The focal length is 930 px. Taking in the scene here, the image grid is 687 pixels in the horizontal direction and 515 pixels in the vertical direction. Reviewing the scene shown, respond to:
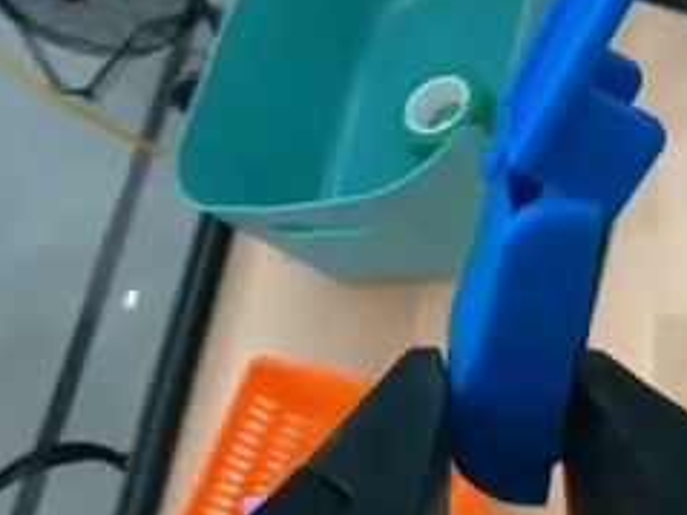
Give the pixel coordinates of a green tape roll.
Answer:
(438, 113)

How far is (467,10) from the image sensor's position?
2.126 ft

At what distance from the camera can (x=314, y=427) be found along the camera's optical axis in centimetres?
53.7

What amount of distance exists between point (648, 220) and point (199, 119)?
263 mm

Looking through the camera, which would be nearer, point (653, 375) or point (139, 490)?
point (653, 375)

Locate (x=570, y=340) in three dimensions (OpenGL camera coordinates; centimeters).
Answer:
(2.2, -0.8, -9.0)

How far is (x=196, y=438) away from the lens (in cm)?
59.3

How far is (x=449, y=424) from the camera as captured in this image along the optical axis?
94mm

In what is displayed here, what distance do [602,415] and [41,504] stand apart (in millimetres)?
1954

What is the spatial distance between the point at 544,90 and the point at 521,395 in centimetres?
3.0

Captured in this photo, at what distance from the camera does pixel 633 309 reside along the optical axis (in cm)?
47.5

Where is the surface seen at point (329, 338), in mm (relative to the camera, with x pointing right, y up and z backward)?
(-7, -49, -573)

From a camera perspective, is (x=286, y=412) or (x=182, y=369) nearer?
(x=286, y=412)

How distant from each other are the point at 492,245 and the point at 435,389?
16mm

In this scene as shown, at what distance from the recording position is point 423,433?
83 millimetres

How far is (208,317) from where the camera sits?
2.082 ft

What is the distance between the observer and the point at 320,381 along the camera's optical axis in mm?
499

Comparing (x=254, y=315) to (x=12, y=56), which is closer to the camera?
(x=254, y=315)
